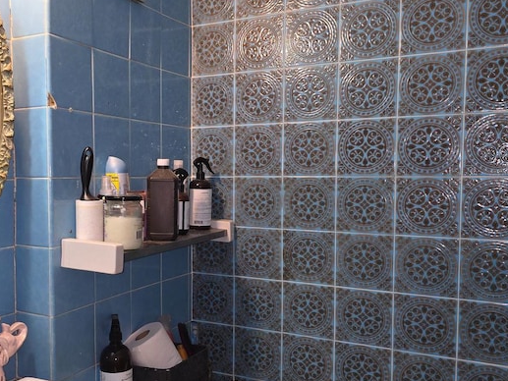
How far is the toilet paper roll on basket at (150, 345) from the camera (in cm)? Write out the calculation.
Opposite edges: (143, 325), (167, 369)
True size ≈ 13.7 cm
Apparent size = √((167 - 143)² + (369 - 325)²) = 50 px
Focal length ≈ 510 px
Distance = focal length × true size / apparent size = 510 × 13.7 / 50 = 139.7 cm
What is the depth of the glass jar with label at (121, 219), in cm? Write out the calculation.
Opposite edges: (125, 195), (125, 250)
True size ≈ 13.3 cm
Apparent size = 250 - 195 = 55 px
Distance = focal length × true size / apparent size = 510 × 13.3 / 55 = 123.3 cm
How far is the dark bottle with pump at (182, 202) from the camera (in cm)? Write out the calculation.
Opposite edges: (180, 162), (186, 233)
True size ≈ 21.0 cm
Apparent size = √((186 - 180)² + (233 - 162)²) = 71 px
Distance = focal length × true size / apparent size = 510 × 21.0 / 71 = 150.8 cm
